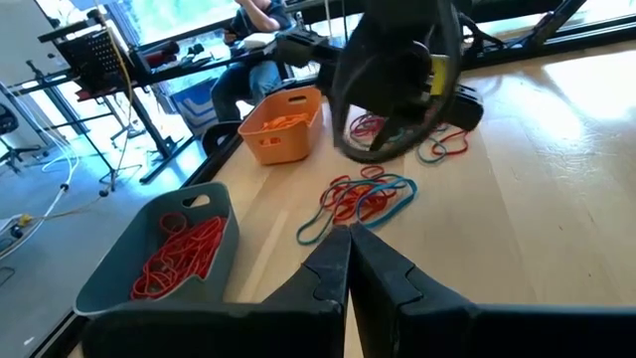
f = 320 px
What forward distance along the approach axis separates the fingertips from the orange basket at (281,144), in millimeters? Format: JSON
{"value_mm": 344}
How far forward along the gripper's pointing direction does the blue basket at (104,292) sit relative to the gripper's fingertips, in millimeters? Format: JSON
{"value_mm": 128}
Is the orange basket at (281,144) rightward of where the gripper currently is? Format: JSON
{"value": false}
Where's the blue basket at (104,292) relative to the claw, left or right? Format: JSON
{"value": "left"}
